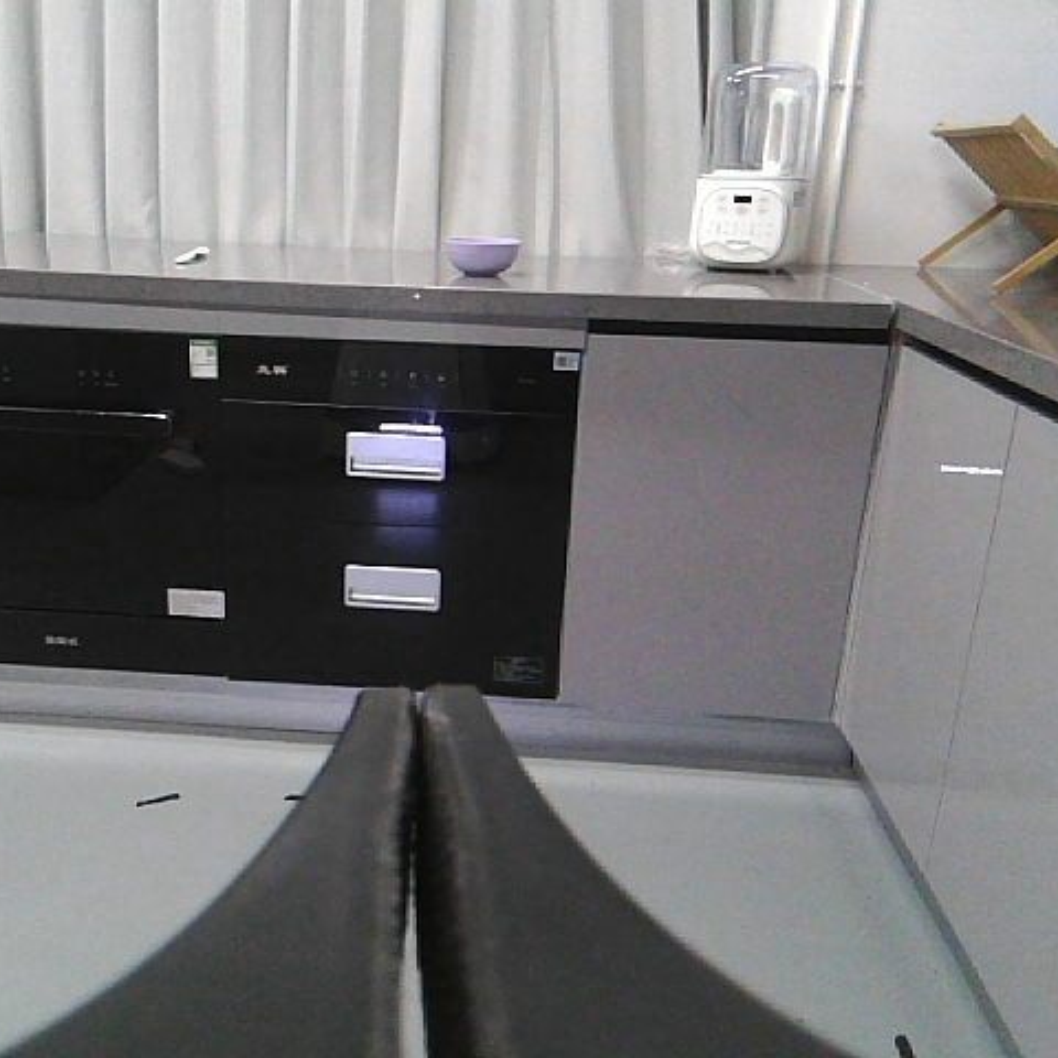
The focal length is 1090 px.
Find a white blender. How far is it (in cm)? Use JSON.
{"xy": [759, 144], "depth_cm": 199.1}
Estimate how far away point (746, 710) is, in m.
1.87
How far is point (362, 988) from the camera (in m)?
0.07
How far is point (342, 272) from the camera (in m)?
1.84
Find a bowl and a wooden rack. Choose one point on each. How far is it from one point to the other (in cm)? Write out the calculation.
Bowl: pixel (479, 254), depth ~ 179.2 cm
Wooden rack: pixel (1032, 181), depth ~ 190.2 cm
Difference across the image ~ 97.2 cm
Depth difference = 190.2 - 179.2 = 11.0 cm
Straight-line distance = sqrt(difference across the image**2 + depth difference**2) = sqrt(97.2**2 + 11.0**2) = 97.8 cm
